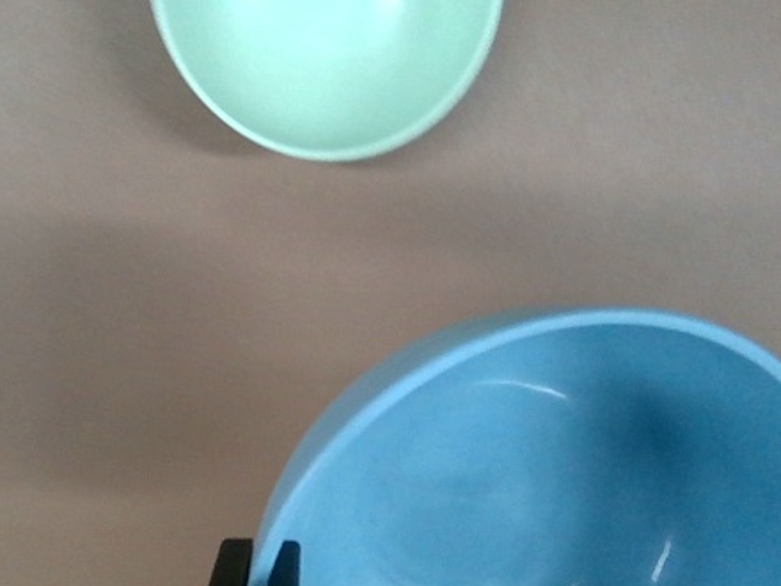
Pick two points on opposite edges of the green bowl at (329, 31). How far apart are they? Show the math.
Physical size ~ 12.8 cm
Edges: (162, 36), (492, 36)
Size in the image = 492 - 162 = 330 px
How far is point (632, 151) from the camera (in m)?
0.34
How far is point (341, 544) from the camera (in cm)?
18.4
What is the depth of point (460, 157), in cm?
33.7
